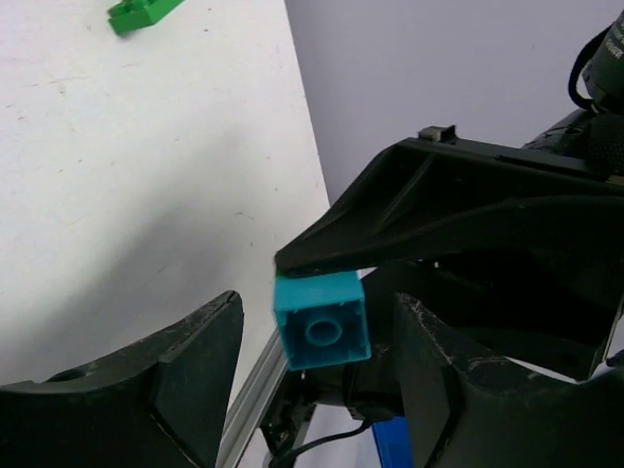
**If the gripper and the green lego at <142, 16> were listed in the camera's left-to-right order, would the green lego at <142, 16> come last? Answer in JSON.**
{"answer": "no"}

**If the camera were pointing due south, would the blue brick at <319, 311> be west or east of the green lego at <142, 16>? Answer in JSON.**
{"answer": "west"}

